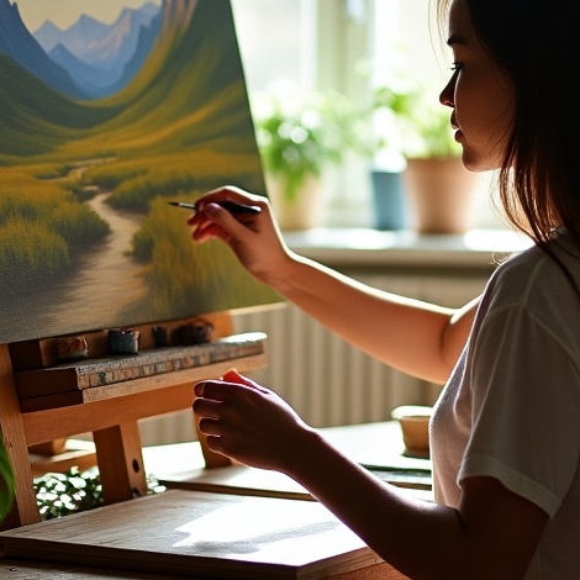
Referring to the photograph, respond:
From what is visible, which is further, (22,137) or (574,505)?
(22,137)

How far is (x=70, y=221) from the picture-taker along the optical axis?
171 cm

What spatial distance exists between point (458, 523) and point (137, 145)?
2.42 ft

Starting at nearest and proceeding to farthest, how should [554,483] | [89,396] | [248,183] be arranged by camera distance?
[554,483] < [89,396] < [248,183]

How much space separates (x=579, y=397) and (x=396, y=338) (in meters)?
0.65

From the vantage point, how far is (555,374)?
129cm

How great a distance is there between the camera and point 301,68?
10.5ft

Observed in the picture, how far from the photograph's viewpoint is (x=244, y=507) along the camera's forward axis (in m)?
1.65

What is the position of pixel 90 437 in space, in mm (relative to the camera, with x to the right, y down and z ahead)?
(-294, 217, 2327)

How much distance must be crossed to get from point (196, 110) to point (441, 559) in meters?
0.83

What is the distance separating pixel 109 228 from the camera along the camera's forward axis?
5.81 ft

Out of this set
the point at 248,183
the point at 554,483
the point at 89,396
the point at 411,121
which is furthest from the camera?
the point at 411,121

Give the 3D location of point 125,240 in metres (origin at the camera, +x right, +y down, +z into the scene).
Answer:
(-0.19, -0.06, 1.79)

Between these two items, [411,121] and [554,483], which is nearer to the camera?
[554,483]

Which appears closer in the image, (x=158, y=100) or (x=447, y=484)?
(x=447, y=484)

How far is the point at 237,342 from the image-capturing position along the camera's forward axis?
188 cm

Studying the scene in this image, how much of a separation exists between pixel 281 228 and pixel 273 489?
4.42ft

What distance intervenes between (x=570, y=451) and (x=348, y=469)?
0.65ft

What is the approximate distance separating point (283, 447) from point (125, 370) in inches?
13.3

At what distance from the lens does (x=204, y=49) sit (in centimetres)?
197

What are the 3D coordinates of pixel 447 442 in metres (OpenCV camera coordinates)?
(0.14, 0.14, 1.42)

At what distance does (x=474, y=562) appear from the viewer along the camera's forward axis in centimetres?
127

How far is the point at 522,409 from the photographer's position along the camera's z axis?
1.28m
